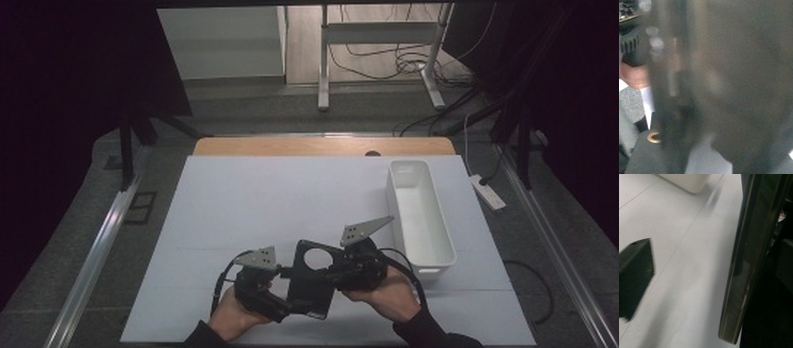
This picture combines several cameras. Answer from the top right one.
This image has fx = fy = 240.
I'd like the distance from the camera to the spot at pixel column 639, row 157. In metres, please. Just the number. 0.068
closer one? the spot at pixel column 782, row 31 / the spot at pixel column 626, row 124 spot at pixel column 782, row 31
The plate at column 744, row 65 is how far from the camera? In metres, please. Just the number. 0.048
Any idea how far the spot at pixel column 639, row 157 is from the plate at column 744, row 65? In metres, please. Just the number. 0.042
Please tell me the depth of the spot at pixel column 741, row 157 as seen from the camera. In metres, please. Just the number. 0.059
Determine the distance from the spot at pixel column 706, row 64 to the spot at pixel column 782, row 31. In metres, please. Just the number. 0.015
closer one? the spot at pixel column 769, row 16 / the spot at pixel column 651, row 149 spot at pixel column 769, row 16
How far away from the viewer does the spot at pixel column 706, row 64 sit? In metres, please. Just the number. 0.048
